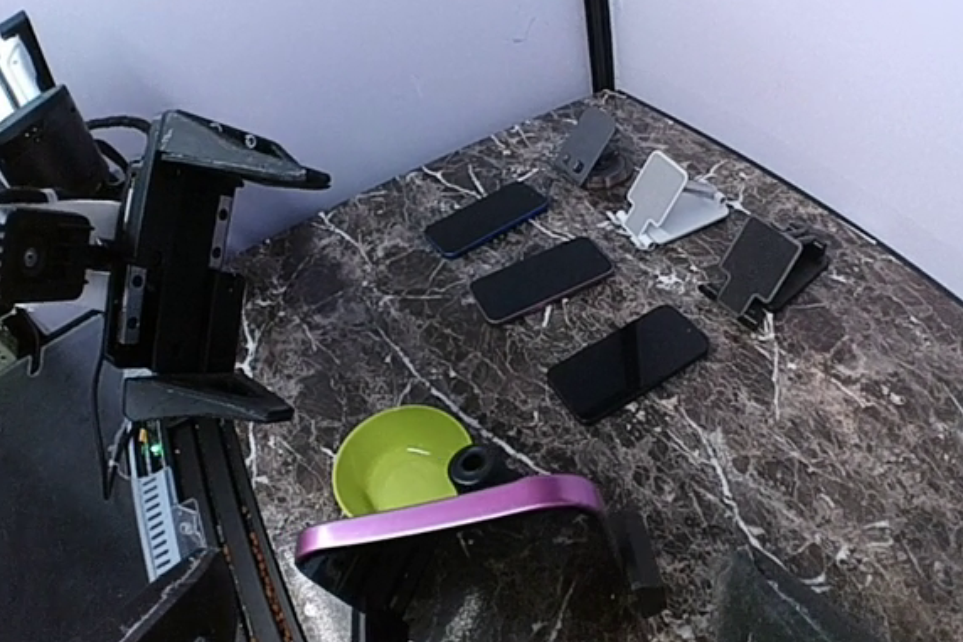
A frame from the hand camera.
Prompt: camera frame is x right, y down, z forward. where is the phone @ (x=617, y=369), in cm?
Response: (13.0, 6.6, 50.7)

